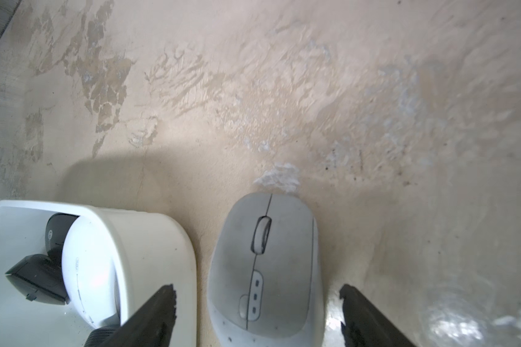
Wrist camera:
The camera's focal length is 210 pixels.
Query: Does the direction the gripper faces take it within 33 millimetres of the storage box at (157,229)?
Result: No
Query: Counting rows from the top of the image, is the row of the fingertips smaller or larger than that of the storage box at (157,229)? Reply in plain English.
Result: The row number is larger for the fingertips.
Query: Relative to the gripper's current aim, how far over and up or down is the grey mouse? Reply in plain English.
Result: The alignment correction needed for the grey mouse in the gripper's frame is 4 millimetres right and 2 millimetres up.
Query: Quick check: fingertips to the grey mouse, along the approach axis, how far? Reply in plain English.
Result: The gripper's remaining advance to be level with the grey mouse is 13 millimetres.
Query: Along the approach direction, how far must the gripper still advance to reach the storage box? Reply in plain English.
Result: Counting only the direction the gripper points, the storage box is ahead of the jaw tips by 53 millimetres.
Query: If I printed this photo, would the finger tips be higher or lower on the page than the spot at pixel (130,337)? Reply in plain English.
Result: In the photo, the finger tips appear higher than the spot at pixel (130,337).
